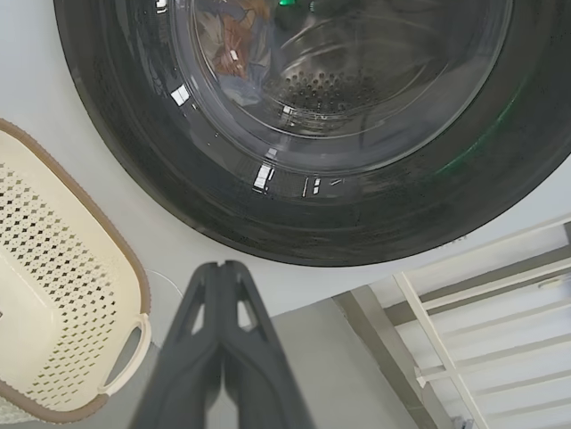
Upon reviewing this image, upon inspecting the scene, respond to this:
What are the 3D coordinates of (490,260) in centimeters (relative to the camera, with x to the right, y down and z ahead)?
(69.9, 16.0, 158.8)

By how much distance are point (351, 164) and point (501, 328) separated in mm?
1492

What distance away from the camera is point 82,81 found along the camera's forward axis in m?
0.39

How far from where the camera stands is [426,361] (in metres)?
1.89

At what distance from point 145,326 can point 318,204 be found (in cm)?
23.3

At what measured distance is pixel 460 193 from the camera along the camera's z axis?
1.404 feet

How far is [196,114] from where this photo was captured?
428 millimetres

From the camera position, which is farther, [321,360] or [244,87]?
[321,360]

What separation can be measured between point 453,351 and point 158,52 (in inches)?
68.04

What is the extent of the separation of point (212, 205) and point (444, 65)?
10.25 inches

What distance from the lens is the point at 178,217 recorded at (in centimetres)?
46.3

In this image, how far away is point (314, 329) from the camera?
1.34 m

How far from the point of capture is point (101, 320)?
500mm

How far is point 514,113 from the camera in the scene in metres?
0.39

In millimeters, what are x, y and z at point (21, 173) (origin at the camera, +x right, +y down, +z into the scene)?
(-294, -45, 450)

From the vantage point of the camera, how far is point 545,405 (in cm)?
174.9

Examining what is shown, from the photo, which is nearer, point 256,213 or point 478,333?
point 256,213

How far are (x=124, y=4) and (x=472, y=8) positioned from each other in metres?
0.30

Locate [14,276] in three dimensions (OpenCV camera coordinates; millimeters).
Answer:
(-332, 78, 497)

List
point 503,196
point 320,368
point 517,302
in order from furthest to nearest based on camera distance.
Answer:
point 517,302
point 320,368
point 503,196

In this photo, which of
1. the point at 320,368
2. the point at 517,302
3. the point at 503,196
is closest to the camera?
the point at 503,196

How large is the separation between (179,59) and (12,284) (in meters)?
0.34

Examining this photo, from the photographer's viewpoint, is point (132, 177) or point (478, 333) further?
point (478, 333)
